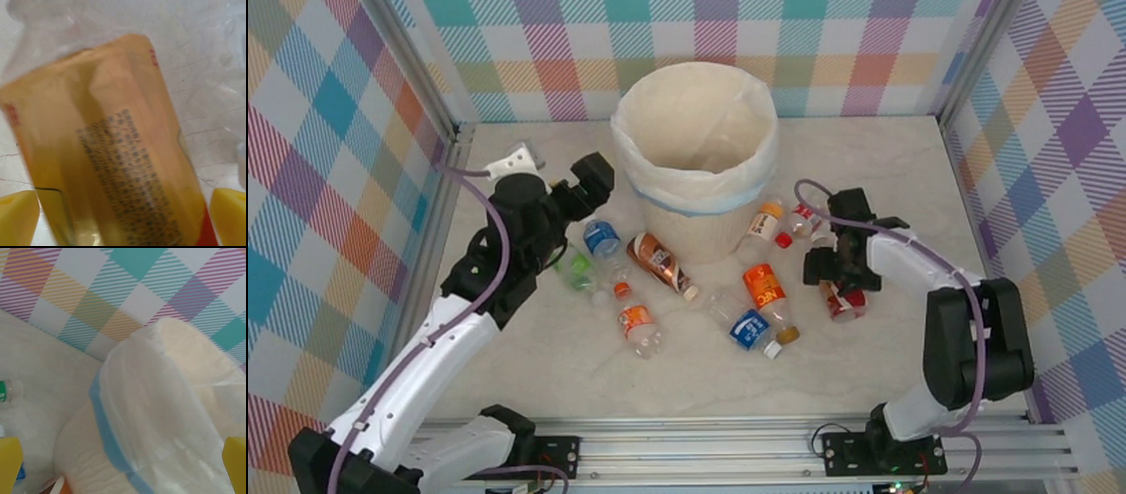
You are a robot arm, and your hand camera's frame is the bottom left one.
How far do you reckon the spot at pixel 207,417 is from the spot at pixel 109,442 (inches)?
Approximately 4.5 inches.
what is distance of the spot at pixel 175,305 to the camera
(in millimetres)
That's 511 millimetres.
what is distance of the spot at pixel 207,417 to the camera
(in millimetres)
The depth is 155 millimetres.
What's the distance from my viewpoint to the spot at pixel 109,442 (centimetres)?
Approximately 22.5 centimetres.
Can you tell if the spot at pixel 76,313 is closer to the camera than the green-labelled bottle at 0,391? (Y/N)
N
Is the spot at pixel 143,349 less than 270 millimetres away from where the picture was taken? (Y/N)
Y
